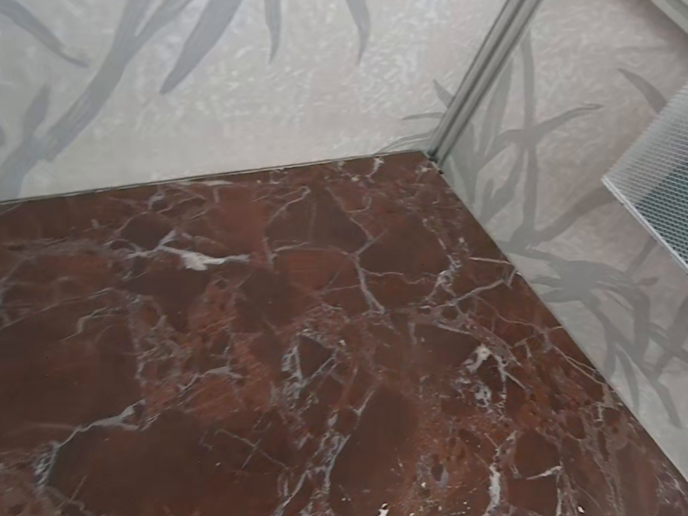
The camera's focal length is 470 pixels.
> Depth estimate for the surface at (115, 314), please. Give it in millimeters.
453
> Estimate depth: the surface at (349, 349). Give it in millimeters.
513
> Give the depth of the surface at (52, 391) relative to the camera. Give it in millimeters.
399
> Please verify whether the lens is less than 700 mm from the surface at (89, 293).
yes
